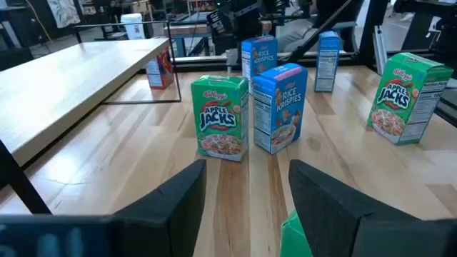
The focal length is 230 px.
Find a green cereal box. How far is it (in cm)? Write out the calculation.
Location: (416, 77)
Endpoints: (385, 137), (424, 59)
Apparent size = √((424 − 385)² + (137 − 59)²) = 87 px
Physical size ≈ 12.7 cm
Distance = focal length × physical size / apparent size = 230 × 12.7 / 87 = 33.6 cm
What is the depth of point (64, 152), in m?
0.410
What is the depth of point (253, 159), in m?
0.360
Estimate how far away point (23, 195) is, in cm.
16.1
